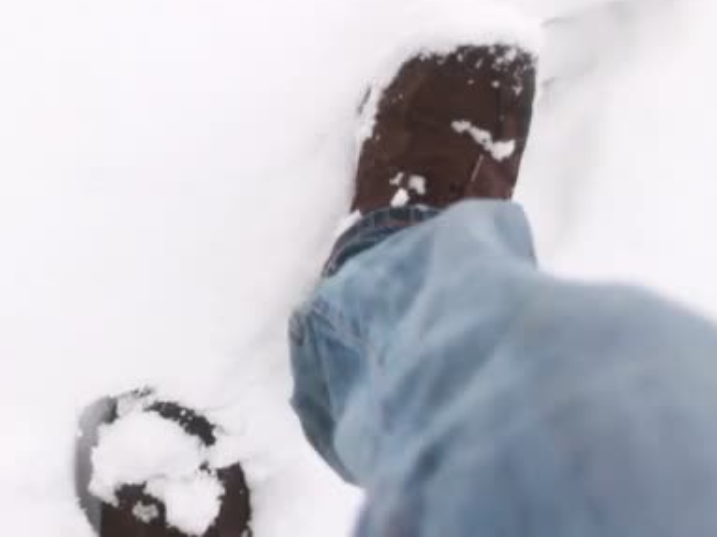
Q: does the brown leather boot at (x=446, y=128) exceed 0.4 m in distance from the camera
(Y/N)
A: Y
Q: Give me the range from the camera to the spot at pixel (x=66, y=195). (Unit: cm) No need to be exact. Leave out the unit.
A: 87
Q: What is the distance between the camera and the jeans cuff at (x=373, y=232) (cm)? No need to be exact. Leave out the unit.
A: 83
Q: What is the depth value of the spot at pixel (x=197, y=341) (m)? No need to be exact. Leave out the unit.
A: 0.89
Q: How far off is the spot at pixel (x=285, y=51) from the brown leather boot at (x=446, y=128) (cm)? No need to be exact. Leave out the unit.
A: 13
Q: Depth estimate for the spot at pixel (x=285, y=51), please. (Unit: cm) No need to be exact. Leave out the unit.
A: 87
